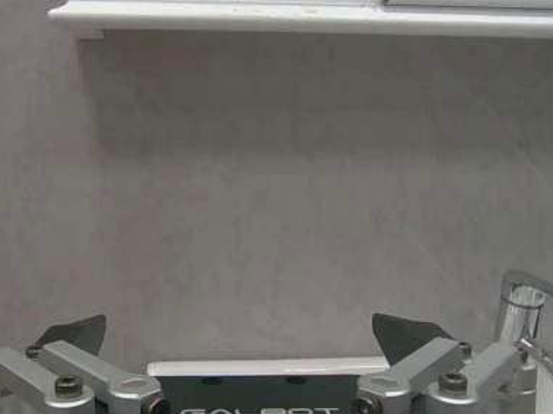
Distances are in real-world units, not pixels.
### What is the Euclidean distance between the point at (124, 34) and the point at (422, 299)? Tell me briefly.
It comes to 17.8 inches.

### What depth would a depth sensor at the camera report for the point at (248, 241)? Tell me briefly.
It's about 25.7 inches away.

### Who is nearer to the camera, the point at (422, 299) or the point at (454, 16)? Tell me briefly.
Should be the point at (454, 16).

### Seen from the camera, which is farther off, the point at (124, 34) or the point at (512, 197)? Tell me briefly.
The point at (512, 197), it's more distant.

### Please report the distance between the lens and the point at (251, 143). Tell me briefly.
It's roughly 24.9 inches from the lens.

